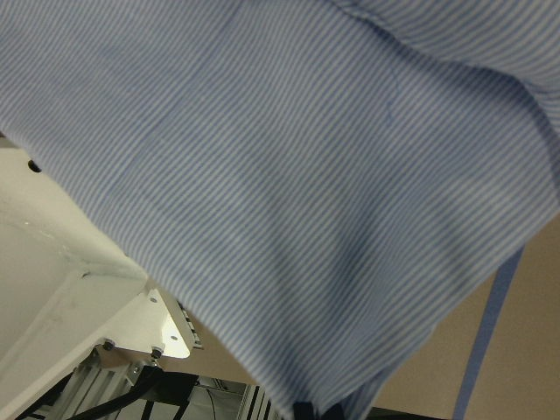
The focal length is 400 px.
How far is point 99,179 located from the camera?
0.490ft

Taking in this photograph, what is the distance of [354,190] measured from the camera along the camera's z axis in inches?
5.38

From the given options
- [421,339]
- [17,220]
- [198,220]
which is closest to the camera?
[421,339]

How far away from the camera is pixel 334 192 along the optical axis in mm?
135

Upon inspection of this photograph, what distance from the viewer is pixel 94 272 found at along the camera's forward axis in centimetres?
37.7

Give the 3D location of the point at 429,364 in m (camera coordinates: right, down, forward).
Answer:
(0.123, 0.130, 0.336)

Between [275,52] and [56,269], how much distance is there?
1.076 feet

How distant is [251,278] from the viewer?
13.5 cm

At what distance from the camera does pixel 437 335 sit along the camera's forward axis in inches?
12.25

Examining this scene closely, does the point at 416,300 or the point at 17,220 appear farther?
the point at 17,220

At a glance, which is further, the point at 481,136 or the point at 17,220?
the point at 17,220

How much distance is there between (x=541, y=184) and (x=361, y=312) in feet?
0.226

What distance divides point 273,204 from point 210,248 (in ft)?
0.086

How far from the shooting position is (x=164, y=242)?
0.463ft

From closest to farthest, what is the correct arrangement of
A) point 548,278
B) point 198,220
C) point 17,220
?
1. point 198,220
2. point 548,278
3. point 17,220

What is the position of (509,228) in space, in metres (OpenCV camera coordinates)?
(0.070, 0.006, 0.124)

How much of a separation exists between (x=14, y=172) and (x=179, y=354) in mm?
239

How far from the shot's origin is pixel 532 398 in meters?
0.334

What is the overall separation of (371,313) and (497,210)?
51 millimetres

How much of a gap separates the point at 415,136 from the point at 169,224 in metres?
0.090

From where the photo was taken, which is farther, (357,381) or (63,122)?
(63,122)

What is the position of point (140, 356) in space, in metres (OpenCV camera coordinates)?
(-0.162, 0.170, 0.466)

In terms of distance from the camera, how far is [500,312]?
27.8 centimetres
